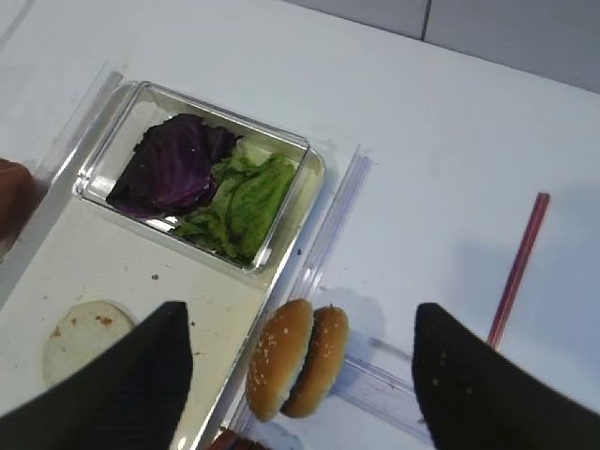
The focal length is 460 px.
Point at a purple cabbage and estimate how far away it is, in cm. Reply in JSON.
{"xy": [167, 180], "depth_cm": 43.8}
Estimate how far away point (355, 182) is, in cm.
46.0
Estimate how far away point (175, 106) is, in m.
0.492
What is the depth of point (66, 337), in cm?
43.0
